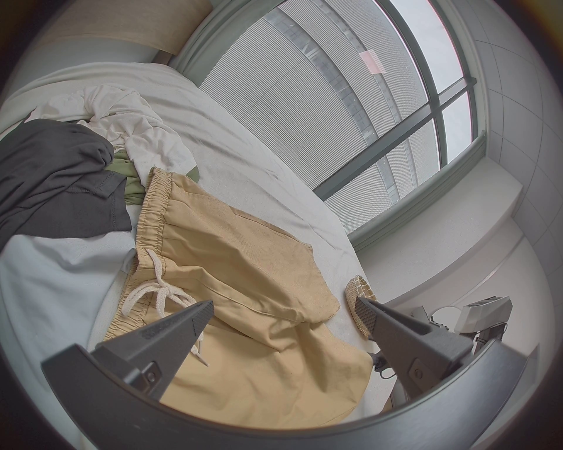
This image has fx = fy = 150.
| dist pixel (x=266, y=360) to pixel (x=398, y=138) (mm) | 1670 |
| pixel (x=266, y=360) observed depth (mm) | 172 |
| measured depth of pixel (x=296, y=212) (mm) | 613 |
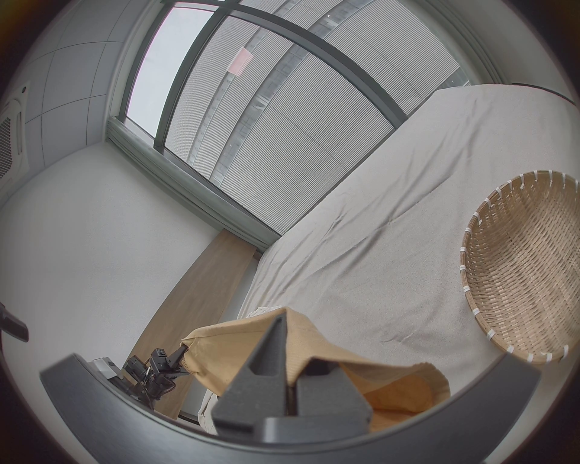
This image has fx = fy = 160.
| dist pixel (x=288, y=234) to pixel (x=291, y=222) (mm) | 179 |
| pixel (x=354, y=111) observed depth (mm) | 865 |
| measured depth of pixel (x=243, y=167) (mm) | 1249 |
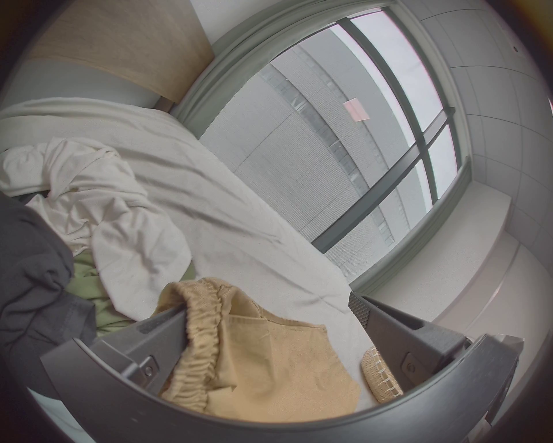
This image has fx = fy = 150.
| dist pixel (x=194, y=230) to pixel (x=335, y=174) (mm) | 1180 |
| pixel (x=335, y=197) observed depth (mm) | 1258 |
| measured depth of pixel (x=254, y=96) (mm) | 848 |
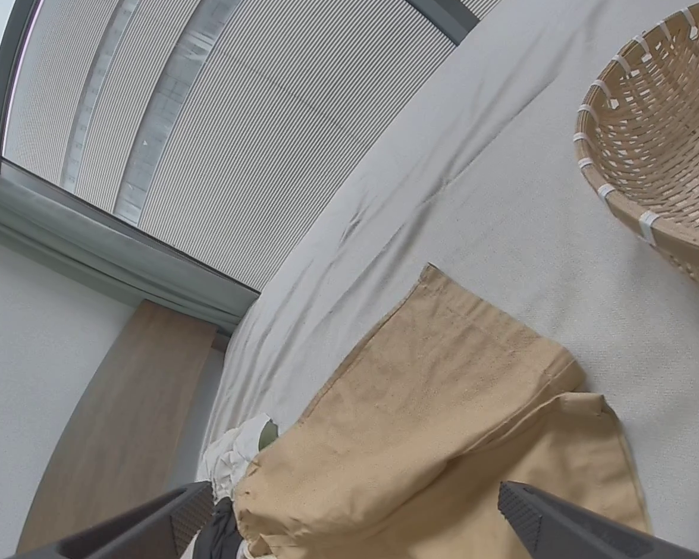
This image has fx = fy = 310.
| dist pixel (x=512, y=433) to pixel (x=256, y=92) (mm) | 1259 |
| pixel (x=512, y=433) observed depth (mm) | 158 |
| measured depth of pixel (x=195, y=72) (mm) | 983 |
